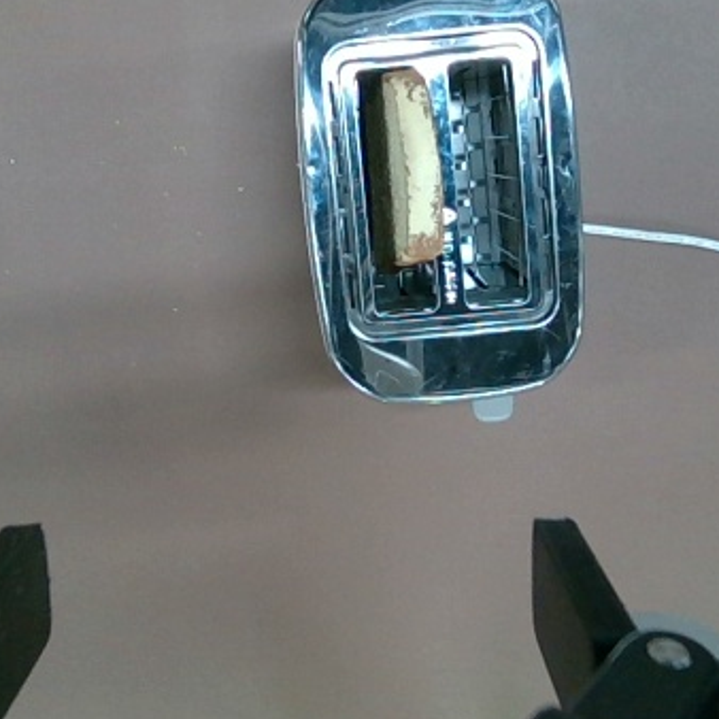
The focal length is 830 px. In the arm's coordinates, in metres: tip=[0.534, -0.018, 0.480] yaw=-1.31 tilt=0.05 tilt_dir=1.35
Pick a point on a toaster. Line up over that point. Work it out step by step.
Toaster: at (558, 215)
Where the gripper would land: (347, 293)
Error right in the picture: about 0.120 m
Error up in the picture: about 0.042 m
Picture right, in the arm's axes = (cos(yaw), sin(yaw)) = (cos(-1.31), sin(-1.31)) = (0.258, -0.966)
Picture up, in the arm's axes = (-sin(yaw), cos(yaw)) = (0.966, 0.258)
Move = error right * picture right + error up * picture up = 0.120 * (0.258, -0.966) + 0.042 * (0.966, 0.258) = (0.072, -0.105) m
Goal = tip + move = (0.534, -0.018) + (0.072, -0.105) = (0.606, -0.123) m
Length of the move = sqrt(0.072^2 + (-0.105)^2) = 0.127 m
Already lined up (within 0.02 m)? 0.127 >= 0.02, so no
